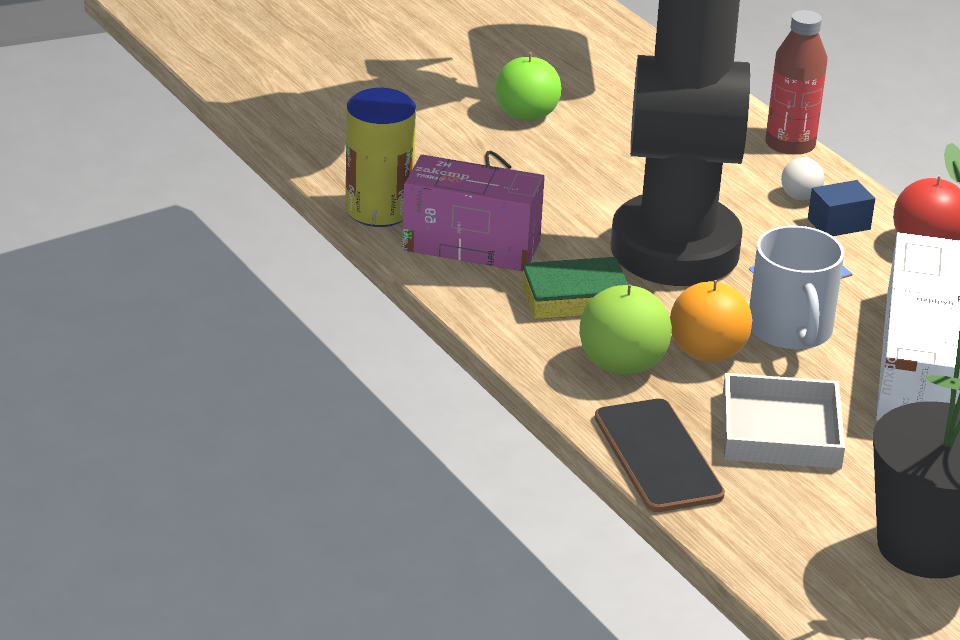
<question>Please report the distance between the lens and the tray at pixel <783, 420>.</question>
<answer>213 centimeters.</answer>
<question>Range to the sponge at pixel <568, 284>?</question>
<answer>225 centimeters.</answer>
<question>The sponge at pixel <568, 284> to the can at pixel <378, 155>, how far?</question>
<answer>23 centimeters.</answer>
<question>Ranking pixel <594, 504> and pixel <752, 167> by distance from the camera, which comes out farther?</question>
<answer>Pixel <594, 504>.</answer>
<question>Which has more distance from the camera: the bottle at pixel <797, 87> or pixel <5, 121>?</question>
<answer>Pixel <5, 121>.</answer>
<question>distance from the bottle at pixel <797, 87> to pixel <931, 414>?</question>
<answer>59 centimeters.</answer>
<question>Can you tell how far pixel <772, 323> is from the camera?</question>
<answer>222 centimeters.</answer>
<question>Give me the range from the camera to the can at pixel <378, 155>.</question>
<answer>232 centimeters.</answer>
